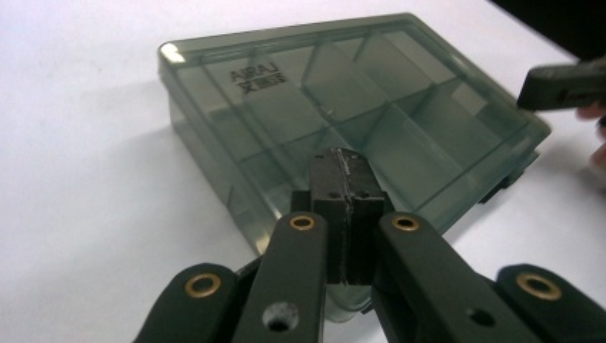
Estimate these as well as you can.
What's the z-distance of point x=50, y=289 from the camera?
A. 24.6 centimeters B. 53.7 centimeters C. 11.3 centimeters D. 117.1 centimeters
C.
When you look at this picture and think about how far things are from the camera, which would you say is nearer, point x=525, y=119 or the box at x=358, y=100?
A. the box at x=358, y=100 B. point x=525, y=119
A.
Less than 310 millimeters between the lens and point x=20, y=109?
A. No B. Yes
B.
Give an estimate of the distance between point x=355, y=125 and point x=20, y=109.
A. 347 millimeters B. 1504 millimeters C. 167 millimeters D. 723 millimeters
C.
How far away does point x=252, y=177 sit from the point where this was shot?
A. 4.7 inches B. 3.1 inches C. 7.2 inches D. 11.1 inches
A.
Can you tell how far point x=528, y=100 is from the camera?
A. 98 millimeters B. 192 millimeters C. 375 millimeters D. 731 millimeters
B.
